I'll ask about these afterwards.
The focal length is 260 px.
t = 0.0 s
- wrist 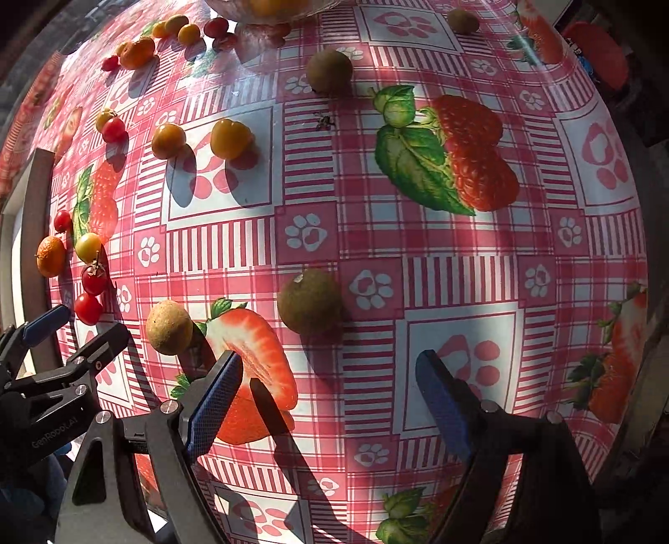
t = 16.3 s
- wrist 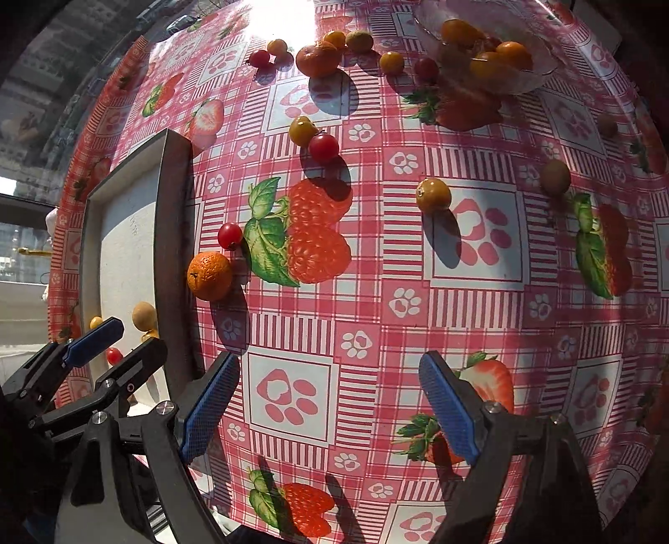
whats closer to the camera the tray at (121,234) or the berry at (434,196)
berry
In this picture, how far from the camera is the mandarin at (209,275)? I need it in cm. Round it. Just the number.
16
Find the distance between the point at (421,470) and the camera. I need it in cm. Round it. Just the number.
14
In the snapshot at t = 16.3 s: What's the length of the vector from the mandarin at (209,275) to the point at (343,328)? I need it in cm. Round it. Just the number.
10
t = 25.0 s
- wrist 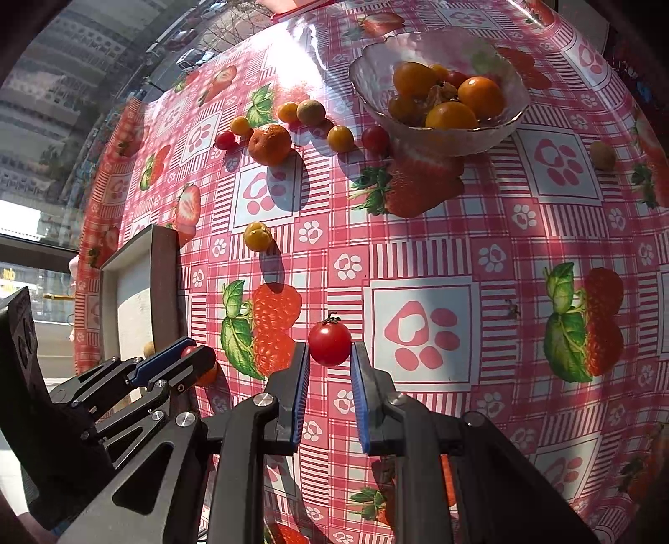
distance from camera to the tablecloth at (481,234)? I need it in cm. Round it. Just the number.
14
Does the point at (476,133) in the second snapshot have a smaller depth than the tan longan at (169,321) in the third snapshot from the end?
No
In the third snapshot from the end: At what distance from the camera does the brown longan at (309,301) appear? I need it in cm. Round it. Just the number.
10
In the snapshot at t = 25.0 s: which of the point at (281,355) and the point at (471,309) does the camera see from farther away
point at (281,355)
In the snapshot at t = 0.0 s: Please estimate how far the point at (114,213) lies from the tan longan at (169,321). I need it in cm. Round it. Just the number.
10
